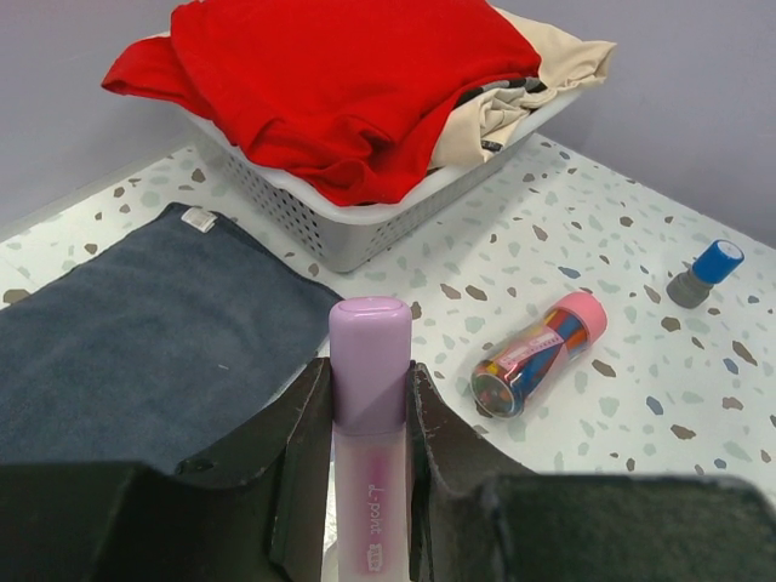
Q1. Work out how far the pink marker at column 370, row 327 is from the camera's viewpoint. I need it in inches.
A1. Approximately 5.1 inches.

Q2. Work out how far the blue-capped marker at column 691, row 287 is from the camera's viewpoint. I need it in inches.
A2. Approximately 16.8 inches.

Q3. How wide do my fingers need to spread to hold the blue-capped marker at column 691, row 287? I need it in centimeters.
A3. Approximately 2.4 centimeters.

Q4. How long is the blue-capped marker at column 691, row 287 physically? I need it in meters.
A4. Approximately 0.069 meters.

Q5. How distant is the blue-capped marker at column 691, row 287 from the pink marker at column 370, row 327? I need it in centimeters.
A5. Approximately 40.7 centimeters.

